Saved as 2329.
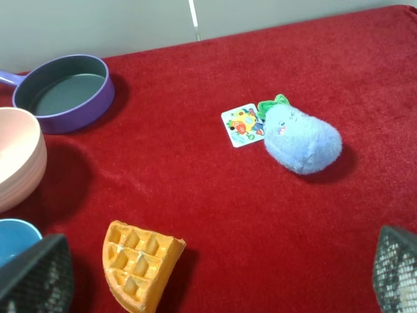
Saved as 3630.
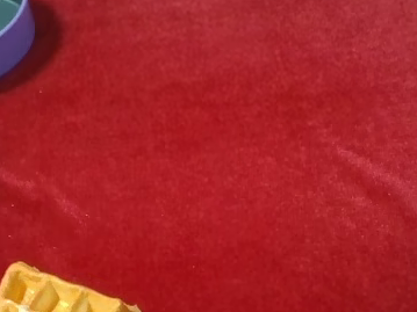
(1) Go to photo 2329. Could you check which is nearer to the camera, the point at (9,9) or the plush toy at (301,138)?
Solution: the plush toy at (301,138)
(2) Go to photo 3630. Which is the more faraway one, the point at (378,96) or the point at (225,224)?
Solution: the point at (378,96)
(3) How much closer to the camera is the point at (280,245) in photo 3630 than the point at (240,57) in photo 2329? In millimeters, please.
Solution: 179 millimeters
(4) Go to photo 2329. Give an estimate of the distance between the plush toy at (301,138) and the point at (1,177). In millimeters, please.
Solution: about 384 millimeters
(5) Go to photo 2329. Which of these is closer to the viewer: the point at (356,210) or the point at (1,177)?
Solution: the point at (356,210)
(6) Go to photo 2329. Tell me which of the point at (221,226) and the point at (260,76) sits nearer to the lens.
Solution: the point at (221,226)
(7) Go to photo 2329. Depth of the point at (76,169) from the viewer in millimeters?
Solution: about 524 millimeters
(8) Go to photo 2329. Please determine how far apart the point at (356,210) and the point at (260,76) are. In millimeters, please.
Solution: about 256 millimeters
